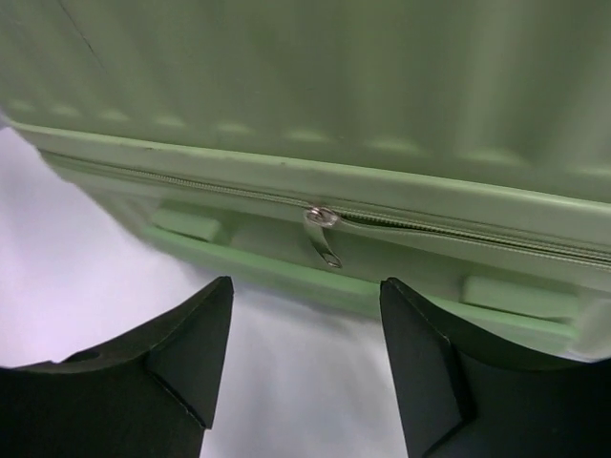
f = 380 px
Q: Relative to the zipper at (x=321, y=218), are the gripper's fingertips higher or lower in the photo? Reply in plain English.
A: In the photo, the gripper's fingertips appear lower than the zipper at (x=321, y=218).
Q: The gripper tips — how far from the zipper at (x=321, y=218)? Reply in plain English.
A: It's 35 mm.
